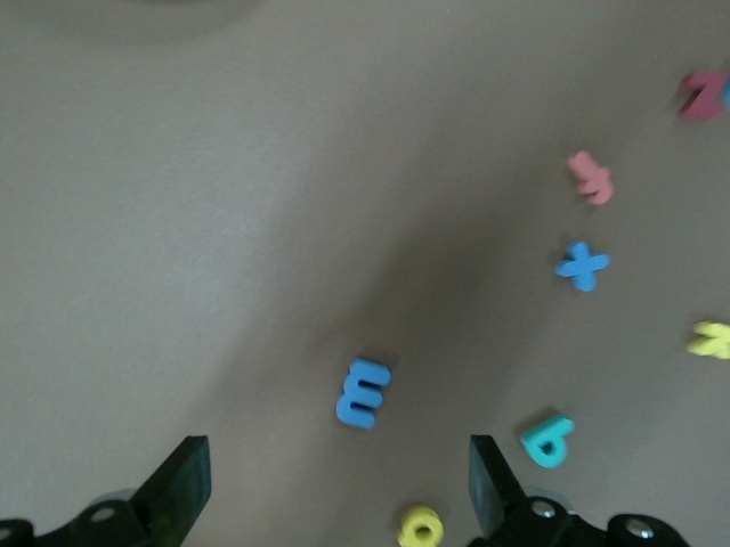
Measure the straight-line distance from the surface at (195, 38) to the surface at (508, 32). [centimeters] About 16.9cm.
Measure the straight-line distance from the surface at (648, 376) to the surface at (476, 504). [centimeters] About 20.9cm.
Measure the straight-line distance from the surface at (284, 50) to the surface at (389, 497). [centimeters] About 26.5cm.
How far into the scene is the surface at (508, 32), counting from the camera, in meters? About 0.247m.
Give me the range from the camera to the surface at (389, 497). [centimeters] About 27.1cm.
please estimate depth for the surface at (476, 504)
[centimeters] About 13.9cm.
